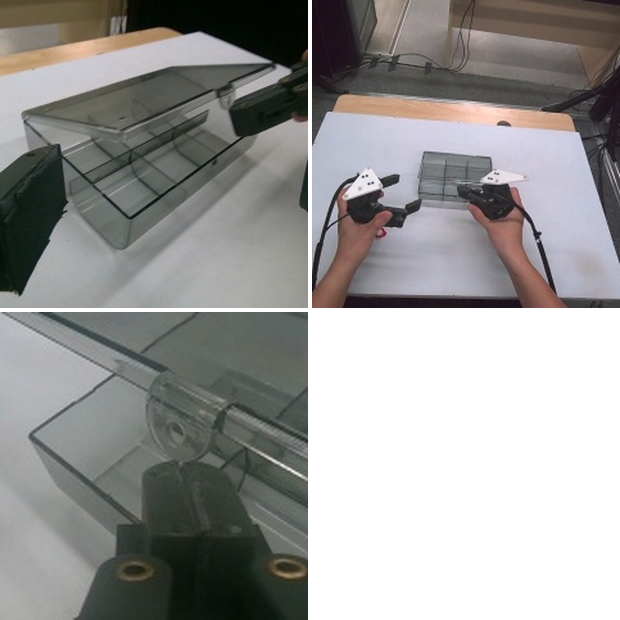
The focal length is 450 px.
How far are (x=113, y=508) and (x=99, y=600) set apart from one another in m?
0.09

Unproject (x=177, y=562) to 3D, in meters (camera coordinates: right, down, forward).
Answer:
(0.004, 0.017, 0.080)

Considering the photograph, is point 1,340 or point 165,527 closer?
point 165,527

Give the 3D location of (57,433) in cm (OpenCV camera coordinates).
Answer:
(-4.0, -1.3, 19.0)

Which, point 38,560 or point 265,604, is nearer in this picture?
point 265,604

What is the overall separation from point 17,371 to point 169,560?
251 millimetres

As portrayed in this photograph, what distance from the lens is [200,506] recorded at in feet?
0.30

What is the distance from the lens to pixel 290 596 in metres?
0.07

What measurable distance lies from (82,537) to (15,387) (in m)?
0.13

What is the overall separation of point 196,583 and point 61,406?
0.20 metres

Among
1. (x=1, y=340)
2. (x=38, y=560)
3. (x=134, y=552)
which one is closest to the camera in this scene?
(x=134, y=552)

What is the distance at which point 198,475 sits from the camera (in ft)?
0.35

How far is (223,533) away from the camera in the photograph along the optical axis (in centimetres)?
8.0

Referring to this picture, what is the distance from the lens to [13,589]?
188 mm

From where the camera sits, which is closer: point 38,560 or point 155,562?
point 155,562

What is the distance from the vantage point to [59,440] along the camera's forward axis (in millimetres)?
193

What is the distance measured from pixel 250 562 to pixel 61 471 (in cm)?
11.2

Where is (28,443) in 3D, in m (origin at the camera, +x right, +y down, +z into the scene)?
(-0.069, -0.012, 0.250)

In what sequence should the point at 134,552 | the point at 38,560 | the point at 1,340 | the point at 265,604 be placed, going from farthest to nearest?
the point at 1,340 > the point at 38,560 > the point at 134,552 > the point at 265,604

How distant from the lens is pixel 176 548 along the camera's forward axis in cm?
8.0

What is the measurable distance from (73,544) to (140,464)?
0.05 meters

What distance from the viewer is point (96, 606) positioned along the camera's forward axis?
0.209 ft

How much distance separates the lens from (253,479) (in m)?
0.19
